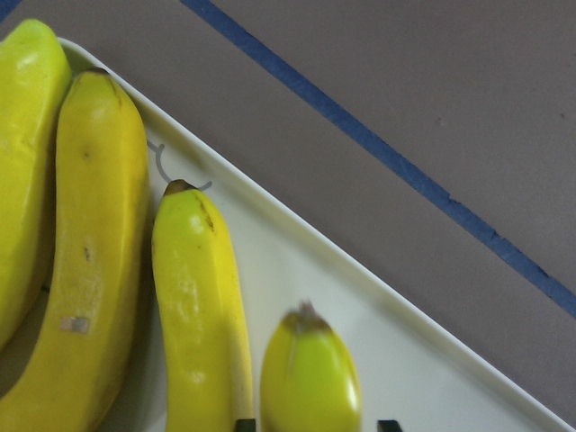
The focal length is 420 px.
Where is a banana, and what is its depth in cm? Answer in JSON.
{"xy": [209, 369], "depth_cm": 16.4}
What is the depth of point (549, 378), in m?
0.214
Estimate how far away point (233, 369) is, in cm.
16.9
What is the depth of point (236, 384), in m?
0.169
